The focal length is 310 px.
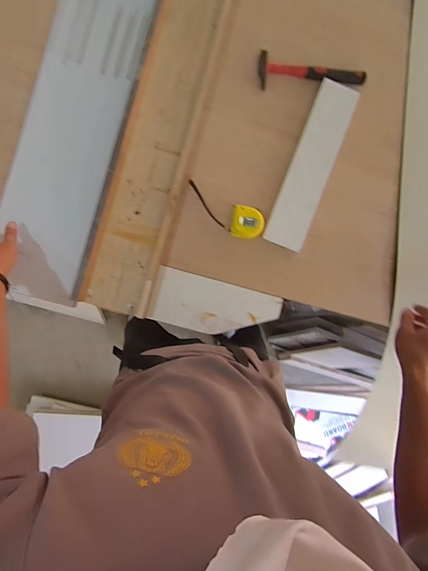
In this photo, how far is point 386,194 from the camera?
0.726m

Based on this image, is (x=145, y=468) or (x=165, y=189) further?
(x=165, y=189)

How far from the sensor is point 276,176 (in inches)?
27.83

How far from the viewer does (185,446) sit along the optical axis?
26.8cm

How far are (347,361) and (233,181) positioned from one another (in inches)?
38.09

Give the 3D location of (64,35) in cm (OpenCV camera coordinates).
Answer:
(-32.4, -54.3, 66.8)

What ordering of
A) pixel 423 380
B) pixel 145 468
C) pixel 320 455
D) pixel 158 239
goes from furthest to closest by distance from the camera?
pixel 320 455
pixel 158 239
pixel 423 380
pixel 145 468

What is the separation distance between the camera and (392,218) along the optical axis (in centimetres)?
71.9

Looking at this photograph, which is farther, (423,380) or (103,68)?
(103,68)

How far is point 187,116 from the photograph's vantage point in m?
0.654

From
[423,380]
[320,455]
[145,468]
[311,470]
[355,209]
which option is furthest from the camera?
[320,455]

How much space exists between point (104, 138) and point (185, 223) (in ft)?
0.843

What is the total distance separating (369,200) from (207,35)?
51.2cm

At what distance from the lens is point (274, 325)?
60.93 inches

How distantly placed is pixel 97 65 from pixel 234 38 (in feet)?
1.011

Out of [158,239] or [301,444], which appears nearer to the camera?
[158,239]

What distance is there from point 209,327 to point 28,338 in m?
1.207

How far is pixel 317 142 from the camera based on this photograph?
697mm

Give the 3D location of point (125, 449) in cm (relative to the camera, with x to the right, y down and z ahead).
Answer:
(-7.2, 13.3, 25.0)

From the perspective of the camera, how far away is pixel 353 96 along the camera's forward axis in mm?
700

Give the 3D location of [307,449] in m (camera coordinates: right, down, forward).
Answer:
(0.463, 0.808, 1.516)

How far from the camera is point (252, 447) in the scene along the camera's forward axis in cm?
29.3

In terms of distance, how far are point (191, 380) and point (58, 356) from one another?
1339mm
